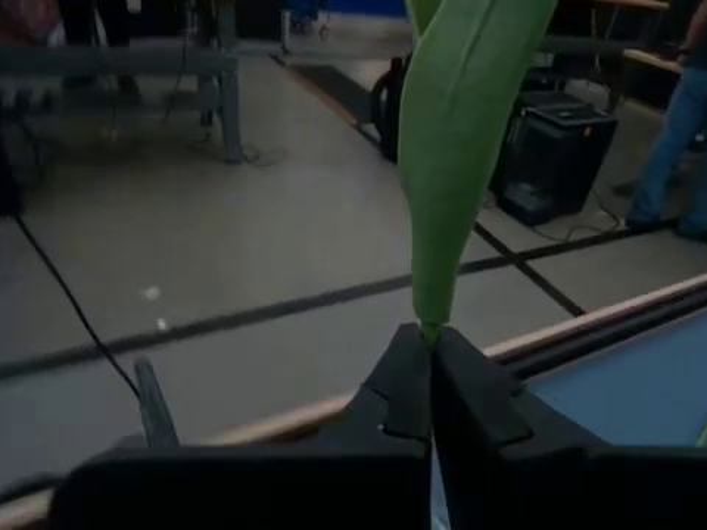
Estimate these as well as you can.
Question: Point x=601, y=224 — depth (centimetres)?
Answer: approx. 248.5 cm

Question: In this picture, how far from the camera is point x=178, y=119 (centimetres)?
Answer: approx. 302.1 cm

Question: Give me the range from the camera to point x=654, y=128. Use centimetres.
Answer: approx. 393.1 cm

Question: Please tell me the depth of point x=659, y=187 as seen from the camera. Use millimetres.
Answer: approx. 2417 mm

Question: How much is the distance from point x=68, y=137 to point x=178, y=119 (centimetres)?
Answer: approx. 60.8 cm

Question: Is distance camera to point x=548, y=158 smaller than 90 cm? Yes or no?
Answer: no

